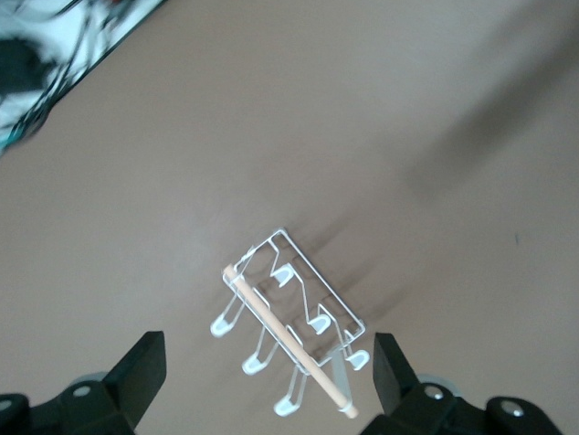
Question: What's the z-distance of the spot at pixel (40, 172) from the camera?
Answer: 60.9 centimetres or so.

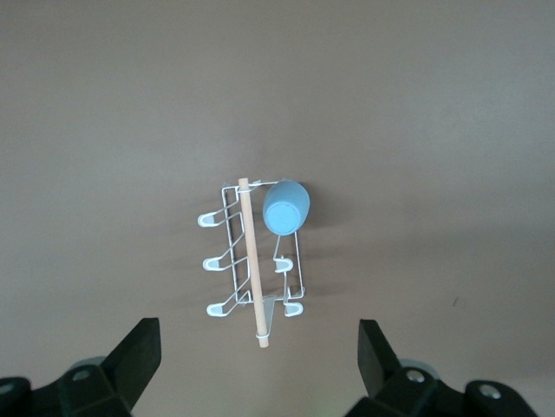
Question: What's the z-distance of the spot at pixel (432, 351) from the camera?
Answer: 66.7 centimetres or so.

